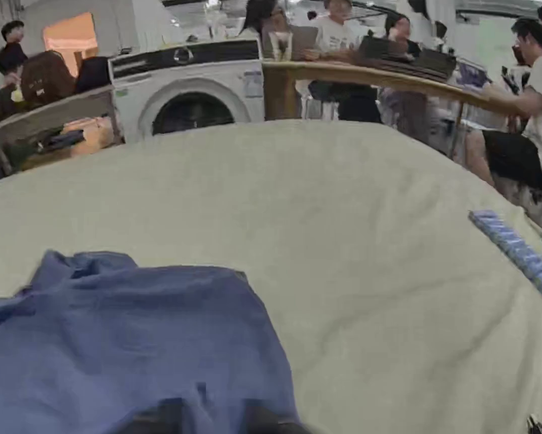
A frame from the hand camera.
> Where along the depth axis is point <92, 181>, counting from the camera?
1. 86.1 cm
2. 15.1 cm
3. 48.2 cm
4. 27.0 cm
3.
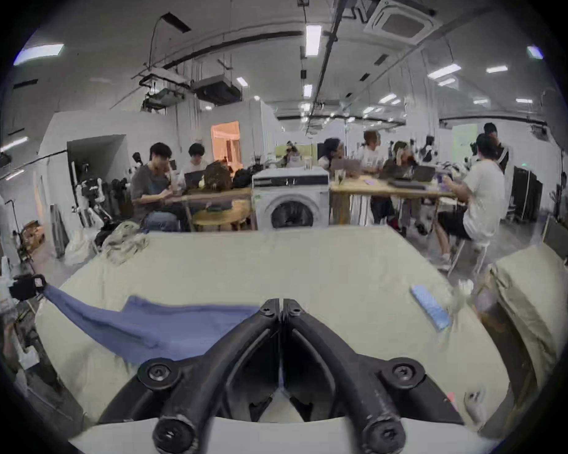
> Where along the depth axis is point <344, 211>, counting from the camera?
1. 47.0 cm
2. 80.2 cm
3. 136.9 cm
3.
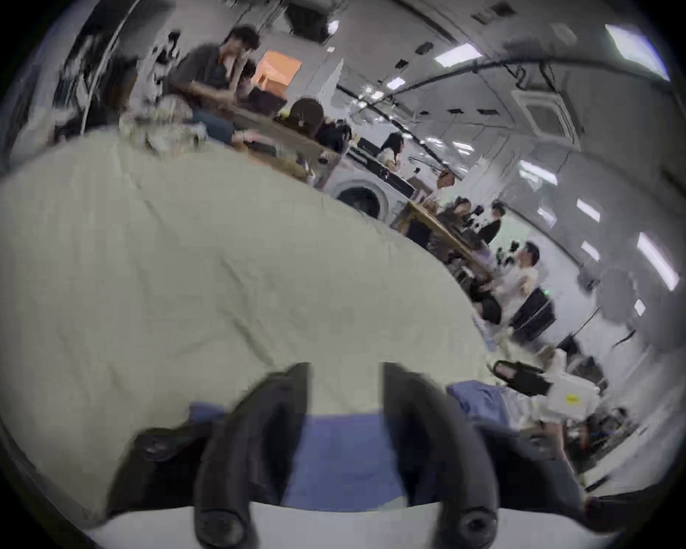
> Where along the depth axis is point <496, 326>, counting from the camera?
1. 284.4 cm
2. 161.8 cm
2.
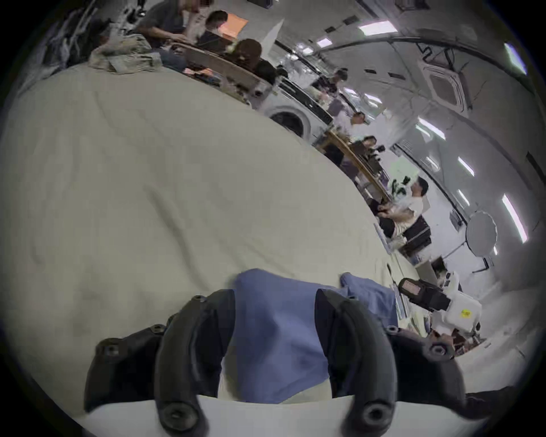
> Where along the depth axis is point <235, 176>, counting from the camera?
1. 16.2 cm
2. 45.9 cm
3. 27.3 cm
3.
